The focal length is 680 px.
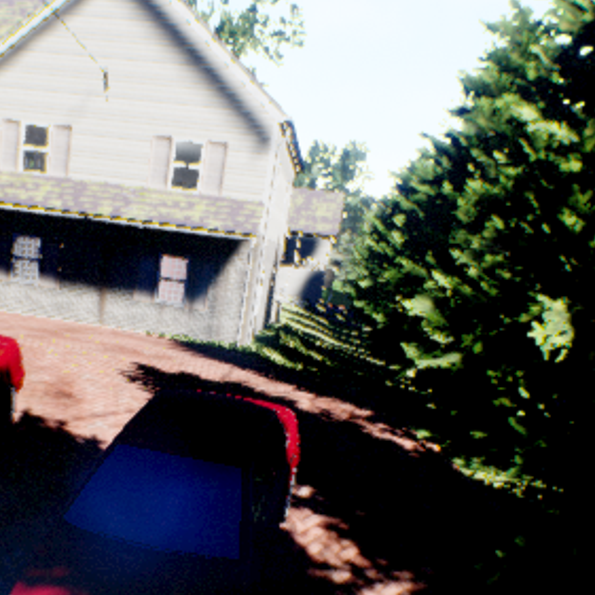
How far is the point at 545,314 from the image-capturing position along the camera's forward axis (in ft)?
36.5

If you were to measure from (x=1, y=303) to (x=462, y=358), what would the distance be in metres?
16.3

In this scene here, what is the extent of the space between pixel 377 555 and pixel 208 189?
15.6 metres

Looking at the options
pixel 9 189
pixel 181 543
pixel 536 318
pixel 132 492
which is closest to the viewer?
pixel 181 543

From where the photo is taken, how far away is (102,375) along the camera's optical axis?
41.0 ft

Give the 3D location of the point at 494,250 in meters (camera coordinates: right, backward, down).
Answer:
(4.62, -17.91, -0.98)

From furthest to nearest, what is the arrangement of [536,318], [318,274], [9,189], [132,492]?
[318,274] → [9,189] → [536,318] → [132,492]

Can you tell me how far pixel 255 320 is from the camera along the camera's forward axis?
24.0 meters

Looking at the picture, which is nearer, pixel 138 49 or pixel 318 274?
pixel 138 49

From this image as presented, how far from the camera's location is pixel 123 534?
5.35m

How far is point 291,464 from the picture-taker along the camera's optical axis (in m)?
7.52

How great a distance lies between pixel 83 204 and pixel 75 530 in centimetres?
1680

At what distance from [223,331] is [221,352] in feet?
11.3

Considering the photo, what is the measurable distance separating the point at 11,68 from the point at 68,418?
15811mm

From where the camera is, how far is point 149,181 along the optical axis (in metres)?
21.5

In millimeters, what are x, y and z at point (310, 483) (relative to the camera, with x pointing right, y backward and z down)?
(144, -9320, 2622)

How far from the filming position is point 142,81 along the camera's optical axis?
21.5 meters

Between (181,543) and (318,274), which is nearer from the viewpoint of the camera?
(181,543)

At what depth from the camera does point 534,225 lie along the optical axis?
12.2 meters

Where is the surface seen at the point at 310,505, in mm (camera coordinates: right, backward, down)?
(138, -8624, 2709)

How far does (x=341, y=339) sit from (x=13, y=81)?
26828mm

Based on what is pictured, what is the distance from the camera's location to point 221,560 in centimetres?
528

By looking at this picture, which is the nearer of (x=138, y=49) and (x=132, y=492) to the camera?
(x=132, y=492)
